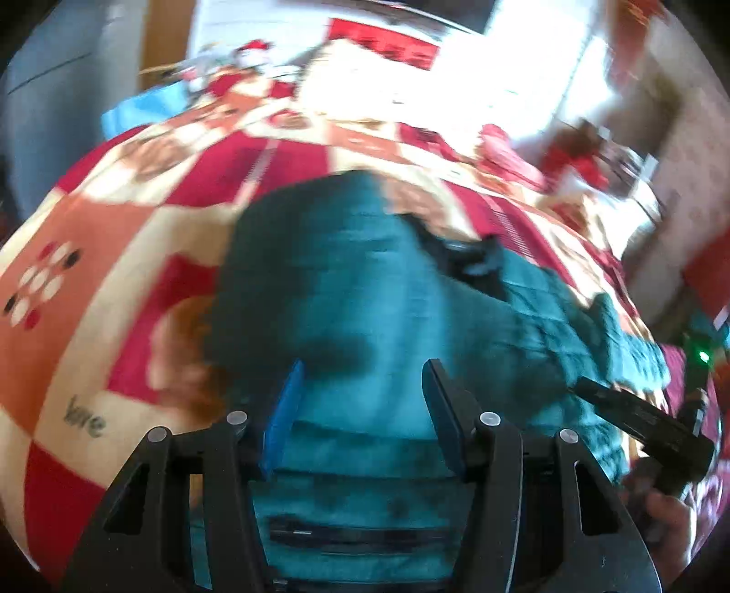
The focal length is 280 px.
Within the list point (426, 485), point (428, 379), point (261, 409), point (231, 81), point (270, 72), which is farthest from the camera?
point (270, 72)

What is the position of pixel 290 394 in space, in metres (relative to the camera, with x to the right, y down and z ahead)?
(-0.026, 0.035, 0.096)

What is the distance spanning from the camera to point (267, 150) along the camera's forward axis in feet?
1.55

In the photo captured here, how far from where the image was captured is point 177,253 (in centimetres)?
26.1

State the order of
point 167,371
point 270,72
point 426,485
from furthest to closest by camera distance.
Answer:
point 270,72 > point 167,371 > point 426,485

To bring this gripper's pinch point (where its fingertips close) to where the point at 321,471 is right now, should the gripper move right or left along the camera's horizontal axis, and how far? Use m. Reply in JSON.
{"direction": "left", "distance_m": 0.024}

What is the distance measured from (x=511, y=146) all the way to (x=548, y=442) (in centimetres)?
140.6

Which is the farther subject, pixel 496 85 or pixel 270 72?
pixel 496 85

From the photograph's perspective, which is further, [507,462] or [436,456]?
[436,456]

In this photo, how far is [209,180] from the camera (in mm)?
362

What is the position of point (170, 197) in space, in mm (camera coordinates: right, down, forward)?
(-274, -145, 319)

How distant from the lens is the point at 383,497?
14.4cm

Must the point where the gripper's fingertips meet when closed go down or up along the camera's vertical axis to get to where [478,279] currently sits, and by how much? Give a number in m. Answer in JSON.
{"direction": "up", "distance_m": 0.058}

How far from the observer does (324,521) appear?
12.6 cm

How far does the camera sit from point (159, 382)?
17.6 cm

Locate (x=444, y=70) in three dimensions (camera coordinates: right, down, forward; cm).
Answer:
(34.9, -95.5, 84.9)

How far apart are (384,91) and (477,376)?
1008 mm

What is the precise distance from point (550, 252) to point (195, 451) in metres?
0.64

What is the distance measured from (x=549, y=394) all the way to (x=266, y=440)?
28.4 centimetres

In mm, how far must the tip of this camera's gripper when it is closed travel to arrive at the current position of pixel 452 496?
119

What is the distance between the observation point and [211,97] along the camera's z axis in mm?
634

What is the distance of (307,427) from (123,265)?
0.27 meters

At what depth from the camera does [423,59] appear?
2.733 ft

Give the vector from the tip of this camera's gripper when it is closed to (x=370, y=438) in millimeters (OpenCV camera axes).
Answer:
(7, 58, 40)

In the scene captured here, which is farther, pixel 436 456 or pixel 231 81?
pixel 231 81

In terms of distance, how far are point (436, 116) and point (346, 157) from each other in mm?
635

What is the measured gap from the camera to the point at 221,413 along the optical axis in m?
0.18
